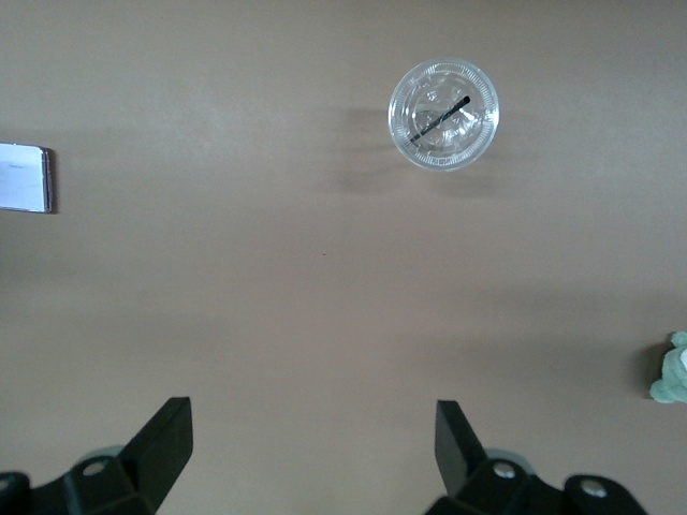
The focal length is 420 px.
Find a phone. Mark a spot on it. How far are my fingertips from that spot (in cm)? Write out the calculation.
Where the fingertips would meet: at (318, 410), depth: about 16.4 cm
Phone: at (25, 178), depth: about 54.3 cm
Forward = object depth - fingertip depth = 54.3 - 16.4 = 37.9 cm
Right of the fingertips: about -41.3 cm
Down from the fingertips: about -16.6 cm
Total distance = sqrt(forward^2 + right^2 + down^2) = sqrt(37.9^2 + (-41.3)^2 + (-16.6)^2) = 58.5 cm
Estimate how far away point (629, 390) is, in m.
0.551
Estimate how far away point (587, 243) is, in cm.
52.0
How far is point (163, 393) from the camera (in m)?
0.606
